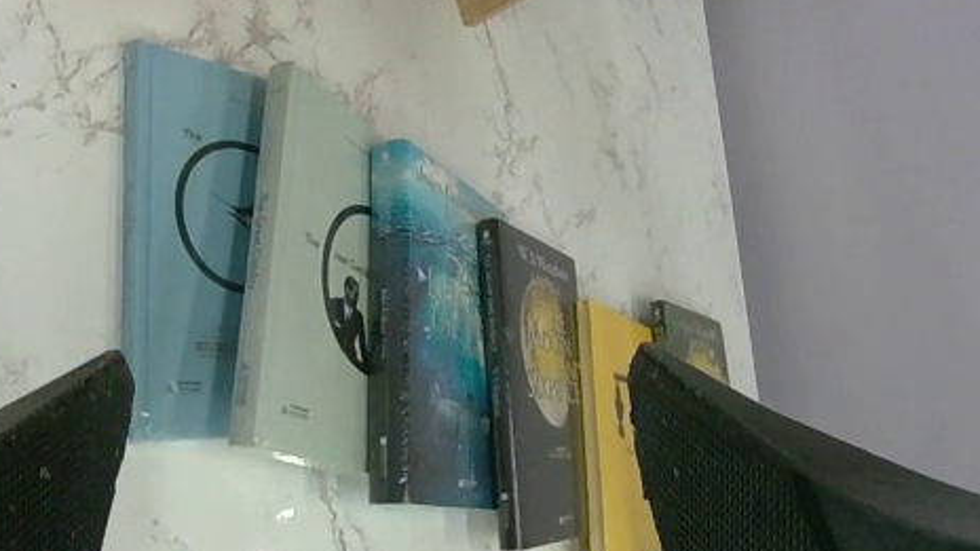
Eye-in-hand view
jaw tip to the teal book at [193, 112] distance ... 34.8 centimeters
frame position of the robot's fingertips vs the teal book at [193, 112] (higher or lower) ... lower
